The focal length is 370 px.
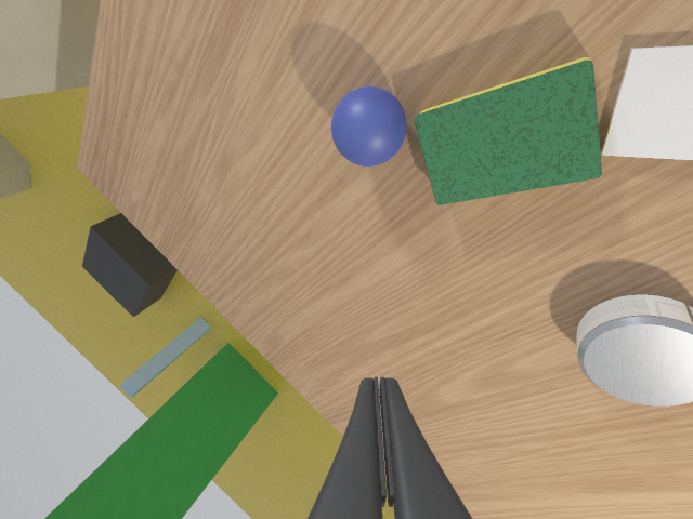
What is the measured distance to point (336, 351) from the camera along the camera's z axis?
1.568 feet

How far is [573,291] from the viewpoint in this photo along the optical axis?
298mm

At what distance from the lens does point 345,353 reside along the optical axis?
47.0cm

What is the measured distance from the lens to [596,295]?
291 millimetres

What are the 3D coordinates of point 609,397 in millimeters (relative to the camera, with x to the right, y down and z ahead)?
(236, 124, 331)

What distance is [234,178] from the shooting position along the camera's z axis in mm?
406

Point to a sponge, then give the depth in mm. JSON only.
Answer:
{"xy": [514, 136], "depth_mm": 238}

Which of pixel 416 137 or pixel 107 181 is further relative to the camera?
pixel 107 181

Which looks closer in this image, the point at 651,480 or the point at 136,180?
the point at 651,480

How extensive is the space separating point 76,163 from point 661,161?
8.404 feet

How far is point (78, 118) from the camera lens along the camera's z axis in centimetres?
185.5

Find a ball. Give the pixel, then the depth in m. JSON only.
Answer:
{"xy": [368, 125], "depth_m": 0.250}

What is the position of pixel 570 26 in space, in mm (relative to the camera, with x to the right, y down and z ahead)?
(133, -139, 219)

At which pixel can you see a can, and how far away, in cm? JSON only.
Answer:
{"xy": [639, 349], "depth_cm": 26.1}

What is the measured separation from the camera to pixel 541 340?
13.10 inches

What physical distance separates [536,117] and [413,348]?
267mm

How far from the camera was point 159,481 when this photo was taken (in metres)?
1.76

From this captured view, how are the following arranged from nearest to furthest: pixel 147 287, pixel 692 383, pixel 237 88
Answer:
pixel 692 383 → pixel 237 88 → pixel 147 287

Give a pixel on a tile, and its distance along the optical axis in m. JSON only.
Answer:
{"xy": [654, 106], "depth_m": 0.215}

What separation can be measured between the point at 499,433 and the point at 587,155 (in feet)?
1.06

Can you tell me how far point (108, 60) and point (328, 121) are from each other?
276 mm
